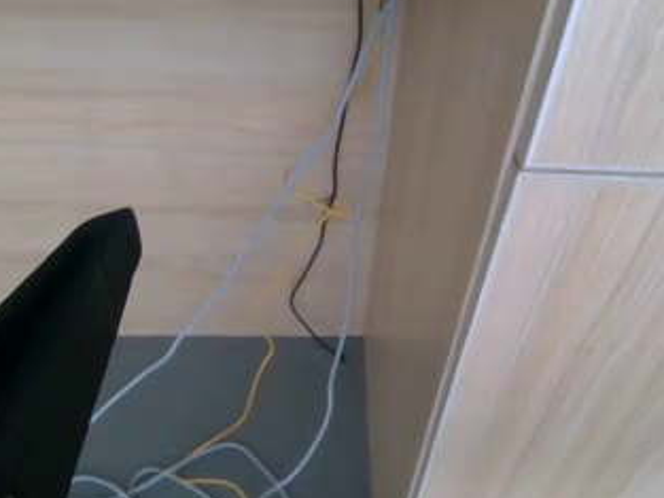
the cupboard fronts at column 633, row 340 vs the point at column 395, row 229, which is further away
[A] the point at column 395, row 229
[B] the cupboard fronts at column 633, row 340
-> A
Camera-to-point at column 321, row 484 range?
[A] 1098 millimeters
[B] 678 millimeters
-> A
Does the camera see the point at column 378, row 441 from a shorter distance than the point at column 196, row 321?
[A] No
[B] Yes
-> B
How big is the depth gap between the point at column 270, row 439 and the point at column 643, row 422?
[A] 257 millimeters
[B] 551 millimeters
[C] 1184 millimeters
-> B
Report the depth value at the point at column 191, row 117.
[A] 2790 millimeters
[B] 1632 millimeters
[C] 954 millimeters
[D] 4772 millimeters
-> C
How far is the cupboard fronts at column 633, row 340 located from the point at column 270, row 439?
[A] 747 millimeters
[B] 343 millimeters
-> A
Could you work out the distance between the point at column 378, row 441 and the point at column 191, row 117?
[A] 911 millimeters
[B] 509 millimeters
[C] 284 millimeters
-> B
